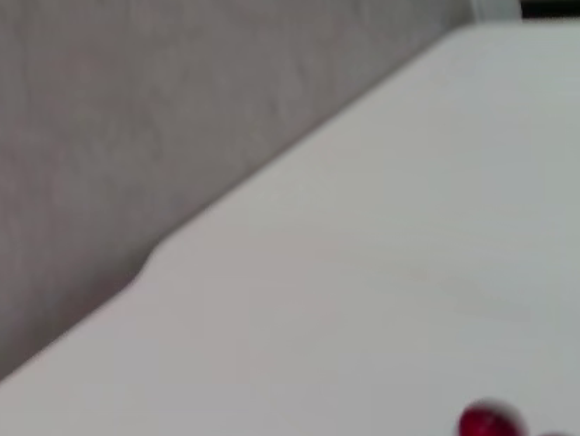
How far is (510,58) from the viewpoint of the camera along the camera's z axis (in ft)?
2.335

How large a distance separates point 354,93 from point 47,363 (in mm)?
367

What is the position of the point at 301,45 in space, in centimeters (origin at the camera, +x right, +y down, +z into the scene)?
(0.9, -14.3, 70.7)

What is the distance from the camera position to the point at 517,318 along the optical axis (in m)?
0.429

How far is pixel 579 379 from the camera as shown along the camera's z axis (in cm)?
38.2

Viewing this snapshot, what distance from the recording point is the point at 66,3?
0.563 metres

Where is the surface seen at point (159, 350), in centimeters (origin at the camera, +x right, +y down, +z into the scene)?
(-7.6, 7.8, 50.0)

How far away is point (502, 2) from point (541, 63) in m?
0.225

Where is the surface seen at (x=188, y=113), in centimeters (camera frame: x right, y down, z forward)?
(-7.7, -8.0, 64.3)

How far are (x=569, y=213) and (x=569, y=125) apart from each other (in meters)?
0.111

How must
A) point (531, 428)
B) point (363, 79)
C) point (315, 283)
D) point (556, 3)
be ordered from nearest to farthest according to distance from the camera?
point (531, 428)
point (315, 283)
point (363, 79)
point (556, 3)

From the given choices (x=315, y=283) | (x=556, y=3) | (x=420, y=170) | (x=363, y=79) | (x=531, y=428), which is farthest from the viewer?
(x=556, y=3)

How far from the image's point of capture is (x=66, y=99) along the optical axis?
1.883 feet

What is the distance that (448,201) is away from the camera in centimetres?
54.4

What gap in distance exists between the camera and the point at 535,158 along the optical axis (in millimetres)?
558

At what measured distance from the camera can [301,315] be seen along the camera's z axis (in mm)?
486

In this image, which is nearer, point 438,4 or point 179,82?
point 179,82

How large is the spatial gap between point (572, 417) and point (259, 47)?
40.6cm

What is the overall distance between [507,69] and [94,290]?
0.368 m

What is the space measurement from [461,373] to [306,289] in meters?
0.126

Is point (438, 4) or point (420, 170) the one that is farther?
point (438, 4)

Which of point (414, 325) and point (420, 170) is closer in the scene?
point (414, 325)

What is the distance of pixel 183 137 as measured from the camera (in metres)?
0.643
